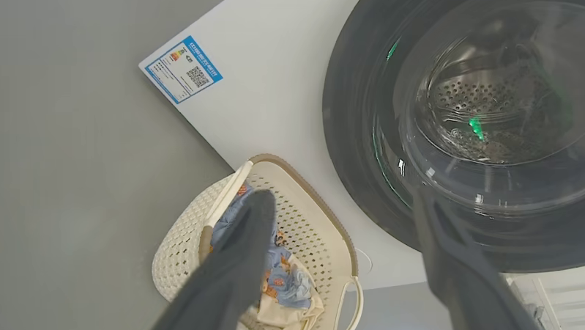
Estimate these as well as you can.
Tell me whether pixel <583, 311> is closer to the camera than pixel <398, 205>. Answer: no
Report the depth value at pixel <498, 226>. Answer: roughly 0.497 meters
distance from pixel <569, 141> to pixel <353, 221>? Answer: roughly 0.350 meters
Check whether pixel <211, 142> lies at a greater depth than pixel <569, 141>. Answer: yes
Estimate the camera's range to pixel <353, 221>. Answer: roughly 0.624 meters
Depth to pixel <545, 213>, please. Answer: roughly 0.464 meters
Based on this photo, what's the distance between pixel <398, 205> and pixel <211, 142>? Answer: roughly 0.303 meters
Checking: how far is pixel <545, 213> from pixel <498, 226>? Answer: roughly 0.066 meters
